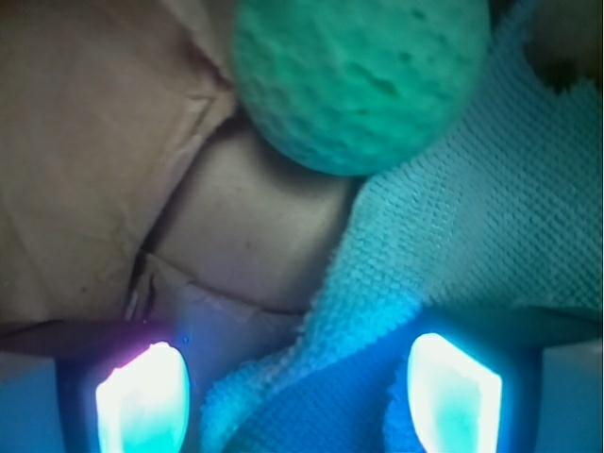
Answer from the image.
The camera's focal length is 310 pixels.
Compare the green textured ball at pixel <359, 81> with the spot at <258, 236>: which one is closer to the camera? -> the green textured ball at pixel <359, 81>
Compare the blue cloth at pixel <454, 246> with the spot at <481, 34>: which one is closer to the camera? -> the spot at <481, 34>
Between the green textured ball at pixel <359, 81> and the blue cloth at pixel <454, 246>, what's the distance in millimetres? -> ~46 millimetres
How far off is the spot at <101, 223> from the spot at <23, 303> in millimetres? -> ~25 millimetres
